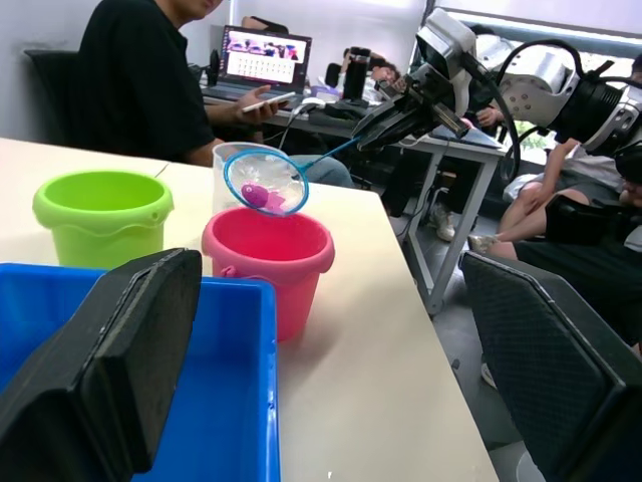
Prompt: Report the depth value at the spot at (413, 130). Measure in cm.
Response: 39.9cm

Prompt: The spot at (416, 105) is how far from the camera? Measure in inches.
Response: 15.4in

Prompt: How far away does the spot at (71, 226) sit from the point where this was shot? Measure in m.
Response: 0.352m

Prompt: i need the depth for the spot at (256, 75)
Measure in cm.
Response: 147.5cm

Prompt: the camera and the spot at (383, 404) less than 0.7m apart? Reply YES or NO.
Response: YES

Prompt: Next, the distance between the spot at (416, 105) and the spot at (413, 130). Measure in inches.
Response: 0.9in

